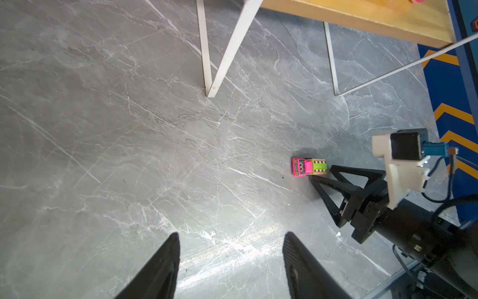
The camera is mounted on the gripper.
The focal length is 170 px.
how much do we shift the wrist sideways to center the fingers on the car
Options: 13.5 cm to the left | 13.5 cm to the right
13.5 cm to the right
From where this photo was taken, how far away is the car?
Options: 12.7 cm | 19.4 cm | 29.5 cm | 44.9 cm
29.5 cm
